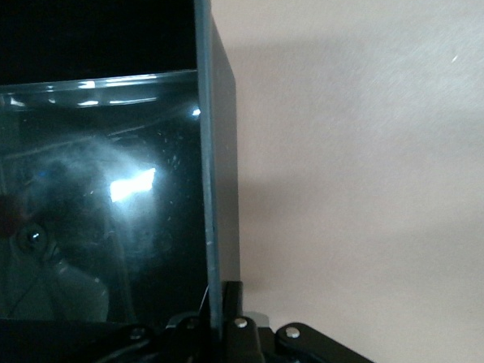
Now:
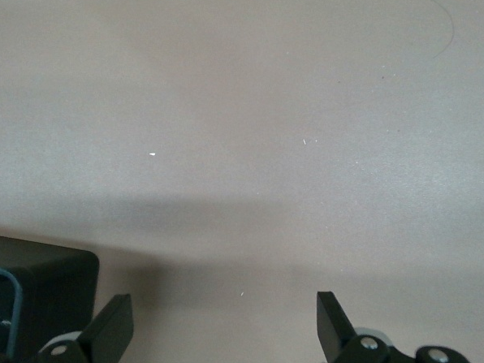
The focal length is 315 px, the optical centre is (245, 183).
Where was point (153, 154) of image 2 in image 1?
out of view
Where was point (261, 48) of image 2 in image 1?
out of view
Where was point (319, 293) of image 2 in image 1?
on the gripper
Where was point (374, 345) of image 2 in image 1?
on the gripper
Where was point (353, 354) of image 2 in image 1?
on the gripper
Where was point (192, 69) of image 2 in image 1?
out of view
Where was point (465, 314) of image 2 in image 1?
out of view
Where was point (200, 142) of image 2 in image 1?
out of view
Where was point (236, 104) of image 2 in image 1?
out of view
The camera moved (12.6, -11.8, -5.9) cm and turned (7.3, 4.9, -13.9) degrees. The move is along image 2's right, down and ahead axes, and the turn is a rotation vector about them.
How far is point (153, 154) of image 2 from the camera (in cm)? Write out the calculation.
Match in image 1: out of view, so can't triangulate
Depth by eye ≈ 27.2 cm
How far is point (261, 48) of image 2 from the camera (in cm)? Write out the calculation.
Match in image 1: out of view, so can't triangulate
Depth by eye ≈ 26.3 cm
